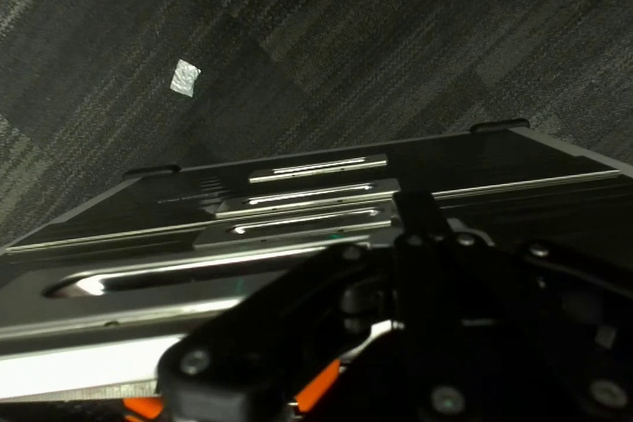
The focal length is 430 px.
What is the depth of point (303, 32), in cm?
88.8
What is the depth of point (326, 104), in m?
0.933
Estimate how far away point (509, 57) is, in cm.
88.4
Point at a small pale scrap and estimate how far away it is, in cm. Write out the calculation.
Location: (185, 78)
Edge pixels: (180, 93), (189, 64)
Span in the image = sqrt((189 - 180)^2 + (93 - 64)^2) = 30 px
Actual span: about 6.6 cm
Depth = focal length * actual span / span in the image = 430 * 6.6 / 30 = 94.6 cm
